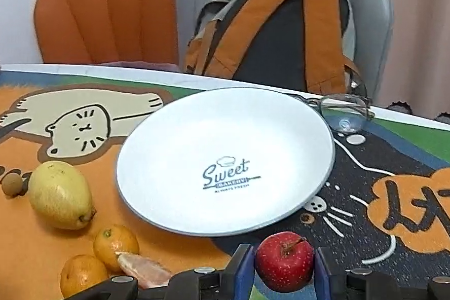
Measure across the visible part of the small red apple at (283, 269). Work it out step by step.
Real size ≈ 2.3 cm
Edge pixels: (282, 292), (285, 231)
Apparent size = √((285 - 282)² + (292 - 231)²) = 61 px
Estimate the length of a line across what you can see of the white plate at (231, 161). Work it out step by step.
Real size ≈ 20.4 cm
Edge pixels: (116, 181), (333, 142)
Apparent size = √((333 - 116)² + (181 - 142)²) = 220 px
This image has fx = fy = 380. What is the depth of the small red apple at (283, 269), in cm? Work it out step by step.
Depth = focal length · real size / apparent size = 380 · 2.3 / 61 = 14.3 cm
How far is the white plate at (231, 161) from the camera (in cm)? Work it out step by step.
Depth = focal length · real size / apparent size = 380 · 20.4 / 220 = 35.2 cm
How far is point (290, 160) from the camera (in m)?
0.377
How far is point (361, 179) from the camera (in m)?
0.371
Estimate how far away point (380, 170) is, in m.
0.378
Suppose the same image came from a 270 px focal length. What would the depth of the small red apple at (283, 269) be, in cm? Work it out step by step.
Depth = focal length · real size / apparent size = 270 · 2.3 / 61 = 10.2 cm
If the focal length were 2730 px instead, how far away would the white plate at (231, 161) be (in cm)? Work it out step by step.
Depth = focal length · real size / apparent size = 2730 · 20.4 / 220 = 253.1 cm
